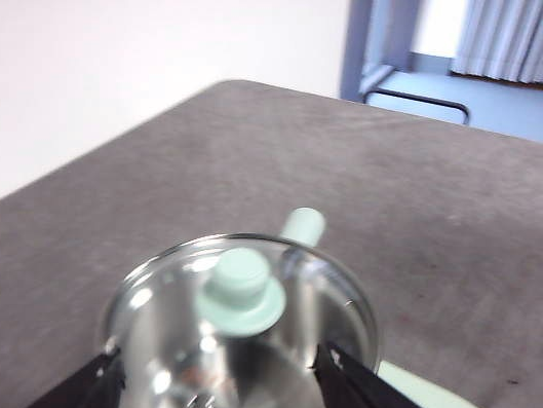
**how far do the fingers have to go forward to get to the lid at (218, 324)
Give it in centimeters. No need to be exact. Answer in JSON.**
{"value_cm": 11}

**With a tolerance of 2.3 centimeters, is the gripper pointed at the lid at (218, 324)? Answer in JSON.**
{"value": false}

